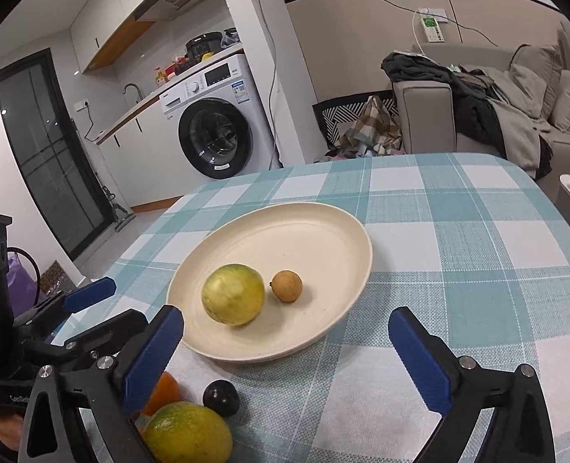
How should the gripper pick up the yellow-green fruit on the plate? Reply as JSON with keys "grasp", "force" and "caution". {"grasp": "close the fingers around opposite sides of the fruit", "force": "gentle", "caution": "lift straight up so the small brown item next to it isn't knocked"}
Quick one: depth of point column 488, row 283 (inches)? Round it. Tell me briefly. Approximately 6 inches.
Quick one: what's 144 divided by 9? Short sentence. 144 divided by 9 is 16.
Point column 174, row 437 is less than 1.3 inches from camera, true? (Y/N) N.
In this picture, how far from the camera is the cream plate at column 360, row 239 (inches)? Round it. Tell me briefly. The camera is 8 inches from the cream plate at column 360, row 239.
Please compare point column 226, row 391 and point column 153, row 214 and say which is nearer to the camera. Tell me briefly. Point column 226, row 391, I think.
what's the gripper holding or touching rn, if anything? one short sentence The gripper doesn't appear to be holding anything; its jaws are open.
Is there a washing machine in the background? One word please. Yes
